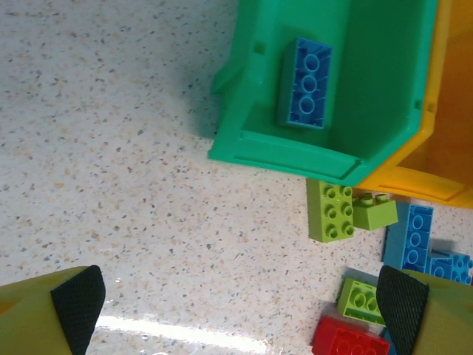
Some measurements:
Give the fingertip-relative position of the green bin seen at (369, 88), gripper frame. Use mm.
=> Right 97 mm; up 34 mm; forward 159 mm
